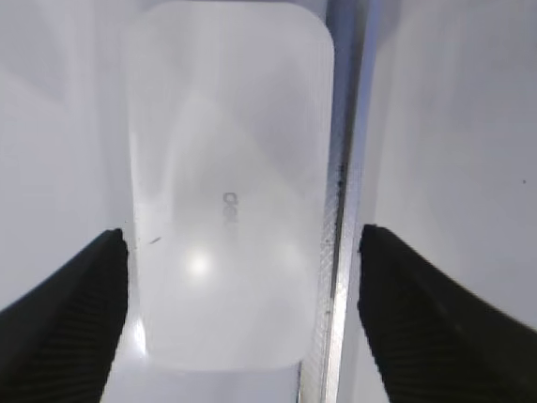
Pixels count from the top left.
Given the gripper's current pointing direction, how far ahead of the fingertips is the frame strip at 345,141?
Around 73 mm to go.
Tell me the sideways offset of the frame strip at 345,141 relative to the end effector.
Estimate: 43 mm to the right.
